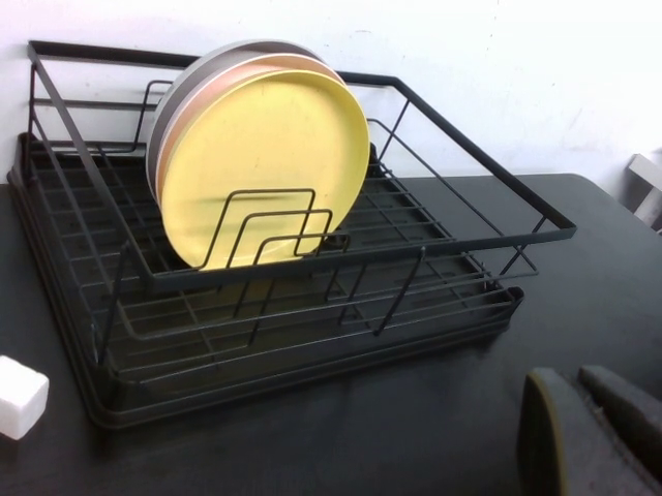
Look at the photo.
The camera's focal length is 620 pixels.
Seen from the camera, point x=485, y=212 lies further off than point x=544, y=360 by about 0.240 m.
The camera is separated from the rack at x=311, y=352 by 0.514 m.
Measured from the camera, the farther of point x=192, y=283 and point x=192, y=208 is point x=192, y=208.
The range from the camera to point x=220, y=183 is 0.524 m.
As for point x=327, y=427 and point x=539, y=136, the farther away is point x=539, y=136.
